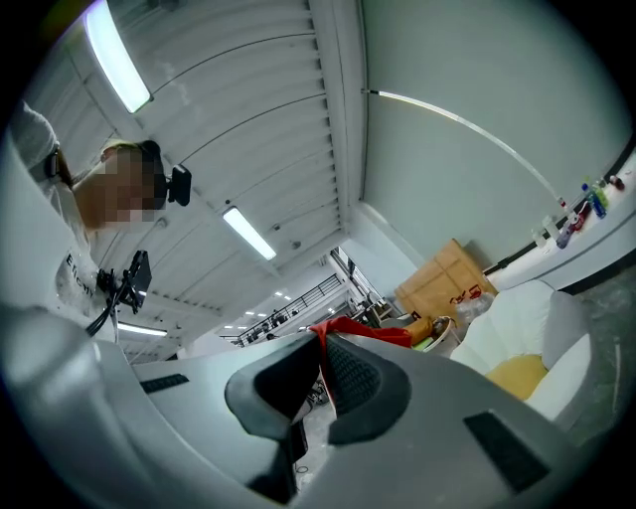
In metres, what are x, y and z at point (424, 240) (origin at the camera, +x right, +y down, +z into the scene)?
(1.524, -0.268, 1.945)

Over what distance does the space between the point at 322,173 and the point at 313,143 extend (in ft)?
1.828

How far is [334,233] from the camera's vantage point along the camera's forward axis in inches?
156.77

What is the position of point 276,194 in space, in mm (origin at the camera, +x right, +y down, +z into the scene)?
(-693, -991, 2163)

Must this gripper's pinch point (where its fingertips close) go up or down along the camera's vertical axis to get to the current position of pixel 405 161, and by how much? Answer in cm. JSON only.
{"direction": "up", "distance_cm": 122.3}

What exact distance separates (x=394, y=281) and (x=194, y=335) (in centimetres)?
564.2

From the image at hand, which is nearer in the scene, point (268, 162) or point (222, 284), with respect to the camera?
point (268, 162)

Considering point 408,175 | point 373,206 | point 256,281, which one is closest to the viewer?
point 408,175

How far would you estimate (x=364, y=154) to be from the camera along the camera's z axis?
79.30 inches

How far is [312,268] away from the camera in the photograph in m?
5.788

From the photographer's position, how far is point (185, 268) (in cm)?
206.1

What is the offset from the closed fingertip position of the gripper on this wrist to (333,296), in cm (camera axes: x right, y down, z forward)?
(44.3, 135.6, 524.8)

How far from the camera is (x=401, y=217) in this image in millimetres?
2143

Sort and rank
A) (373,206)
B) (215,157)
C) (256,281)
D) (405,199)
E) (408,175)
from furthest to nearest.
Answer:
(256,281), (373,206), (405,199), (408,175), (215,157)

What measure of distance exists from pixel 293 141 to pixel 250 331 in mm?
5960

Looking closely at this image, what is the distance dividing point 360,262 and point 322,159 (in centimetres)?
307.8

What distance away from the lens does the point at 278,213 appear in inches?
97.21

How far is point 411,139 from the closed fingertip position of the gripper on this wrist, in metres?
2.004

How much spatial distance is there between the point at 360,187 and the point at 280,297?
4352 mm

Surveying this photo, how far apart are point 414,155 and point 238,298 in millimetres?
4580

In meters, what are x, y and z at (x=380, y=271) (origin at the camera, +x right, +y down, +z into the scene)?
(1.433, 0.334, 3.508)

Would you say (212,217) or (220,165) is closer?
(220,165)

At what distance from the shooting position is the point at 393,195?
204.3 cm

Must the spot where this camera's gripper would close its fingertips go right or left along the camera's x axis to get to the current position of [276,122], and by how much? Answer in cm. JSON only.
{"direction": "left", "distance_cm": 51.7}

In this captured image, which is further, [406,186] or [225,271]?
[225,271]

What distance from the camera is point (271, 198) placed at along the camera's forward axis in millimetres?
2170

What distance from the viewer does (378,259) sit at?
323.6 cm
